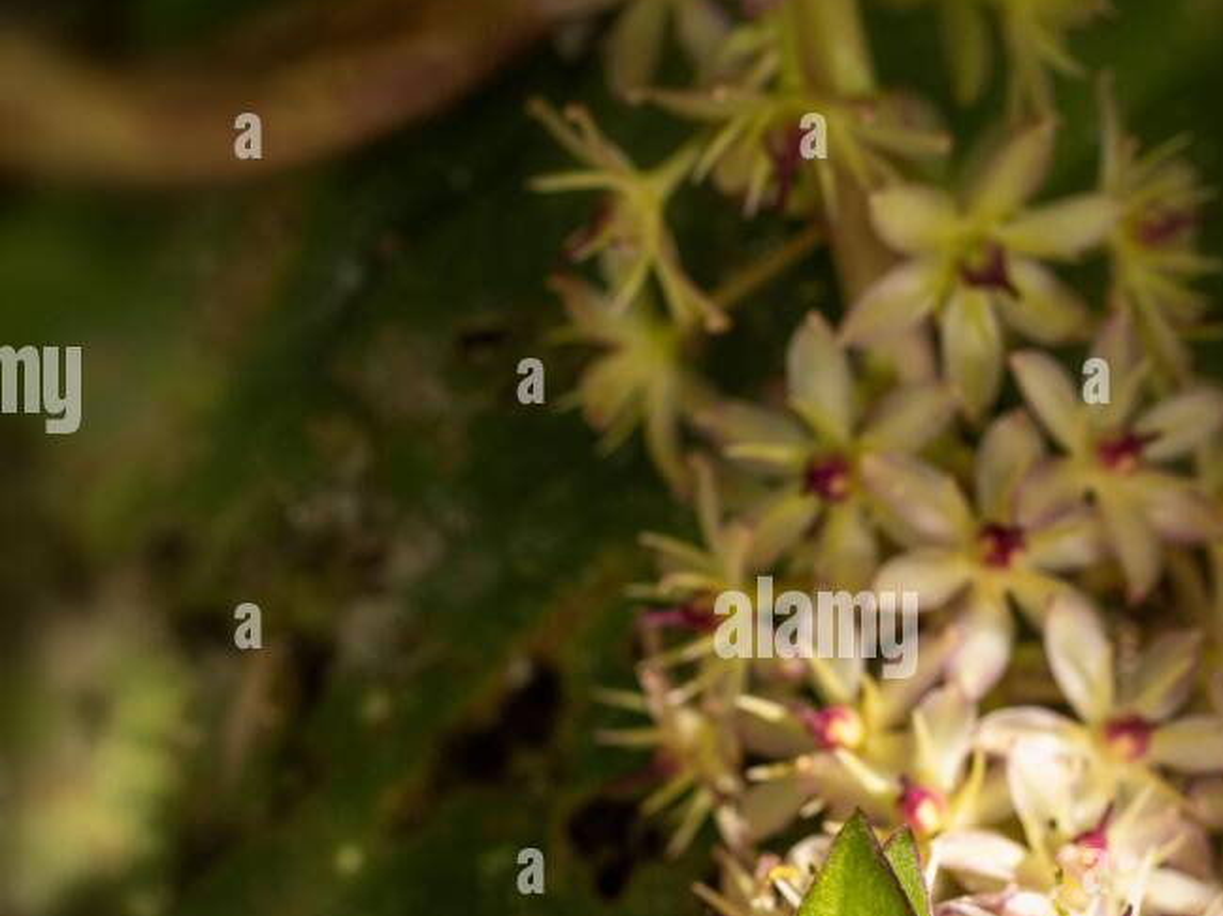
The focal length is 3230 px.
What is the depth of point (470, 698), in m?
0.36
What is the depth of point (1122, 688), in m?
0.32
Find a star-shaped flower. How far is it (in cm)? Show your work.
Location: (980, 264)
Edges: (888, 342), (1054, 130)
Size in the image = √((1054 - 888)² + (342 - 130)²) = 269 px
Real size ≈ 2.6 cm
Depth = focal length × real size / size in the image = 3230 × 2.6 / 269 = 31.2 cm
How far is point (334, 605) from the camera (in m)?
0.37
